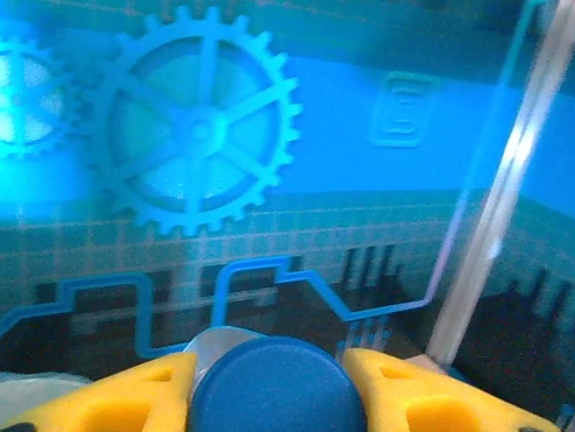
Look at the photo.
Between the spot at pixel column 157, row 79 and the spot at pixel column 456, row 225, what's closest to the camera? Answer in a sentence.
The spot at pixel column 157, row 79 is the nearer one.
Give an estimate of the distance between the spot at pixel column 161, row 18 and the spot at pixel column 310, row 197. Give it in inches. Tell me briefly.
Around 12.9 in, point to point.
Answer this for the image: the spot at pixel column 161, row 18 closer to the camera than the spot at pixel column 254, row 141? (Y/N)
Y
Depth to the spot at pixel column 196, row 181, please. Give it in inches. Answer in a sentence.
It's roughly 23.2 in from the lens.
